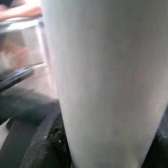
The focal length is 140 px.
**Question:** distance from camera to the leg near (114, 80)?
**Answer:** around 4.5 cm

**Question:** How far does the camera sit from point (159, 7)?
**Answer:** around 3.4 cm

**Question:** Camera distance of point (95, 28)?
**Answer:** around 3.9 cm

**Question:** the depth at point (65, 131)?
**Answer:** around 6.1 cm

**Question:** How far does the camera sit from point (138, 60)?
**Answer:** around 4.1 cm

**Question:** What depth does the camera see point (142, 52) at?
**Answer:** around 4.0 cm

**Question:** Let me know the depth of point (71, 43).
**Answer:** around 4.4 cm

